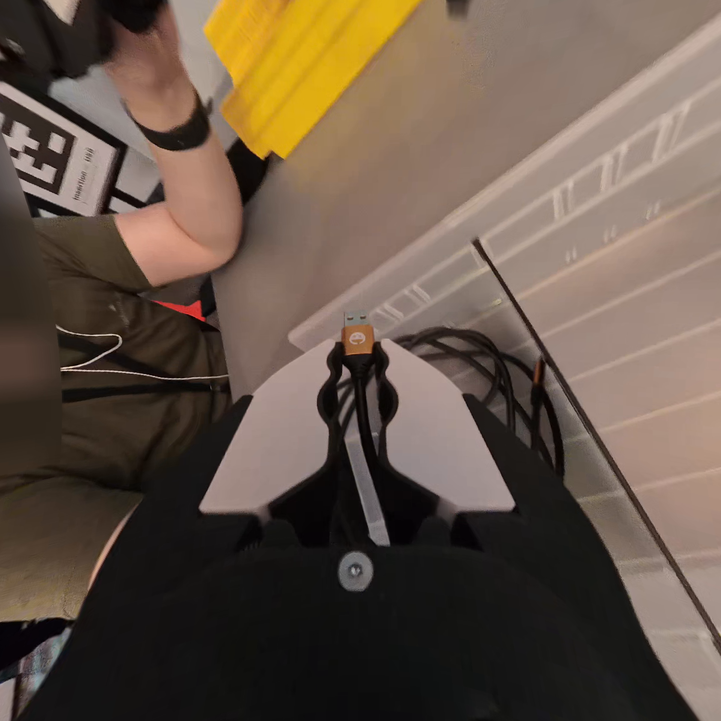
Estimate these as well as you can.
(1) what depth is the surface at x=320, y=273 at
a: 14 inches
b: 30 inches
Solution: a
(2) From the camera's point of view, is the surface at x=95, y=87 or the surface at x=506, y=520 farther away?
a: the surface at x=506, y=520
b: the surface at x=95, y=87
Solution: b
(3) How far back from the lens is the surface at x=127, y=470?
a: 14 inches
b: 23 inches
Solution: a
